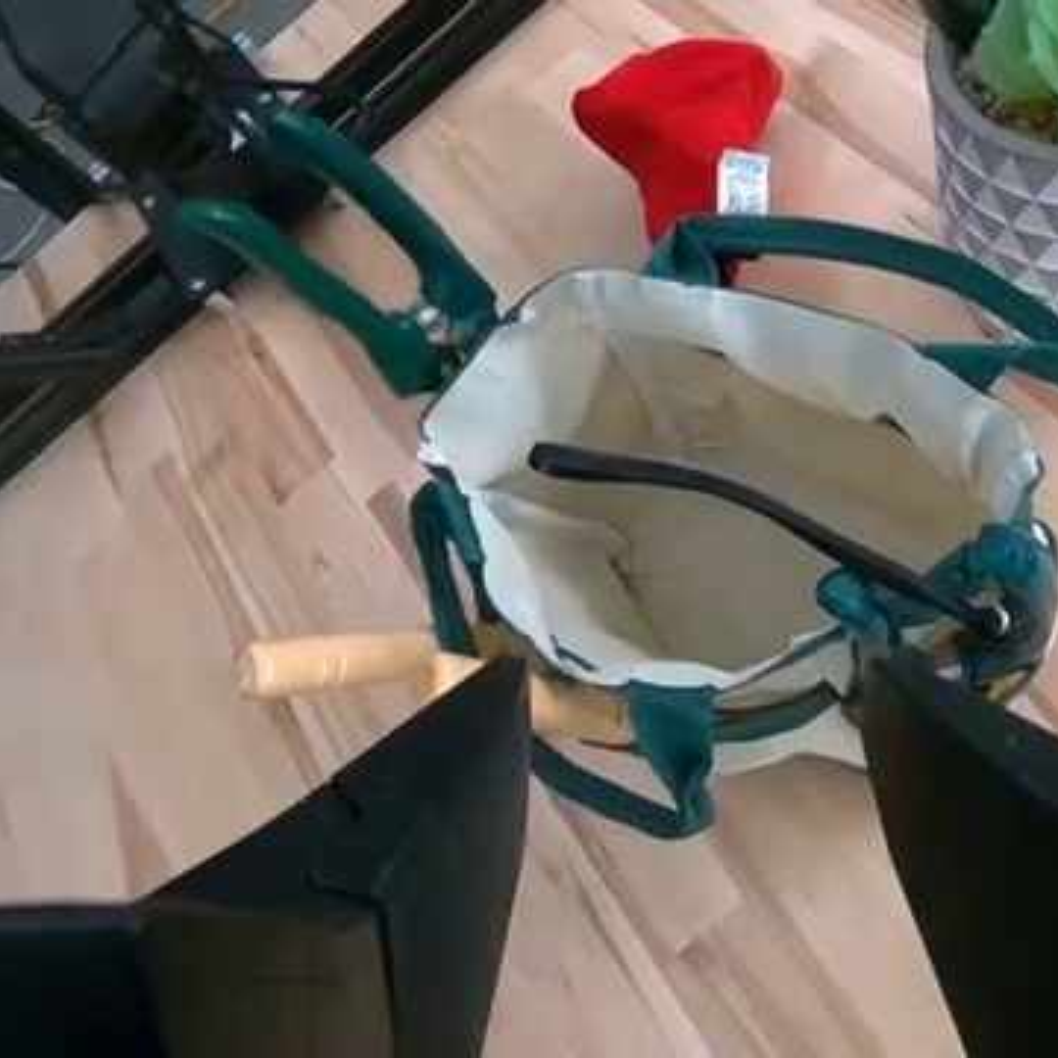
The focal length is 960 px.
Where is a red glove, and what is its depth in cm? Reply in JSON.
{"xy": [677, 119], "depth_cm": 44.6}
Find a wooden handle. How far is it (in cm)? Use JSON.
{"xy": [357, 662], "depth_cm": 28.0}
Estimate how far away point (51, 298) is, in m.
0.692
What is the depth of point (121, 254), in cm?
67.9
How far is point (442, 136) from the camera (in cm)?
60.2
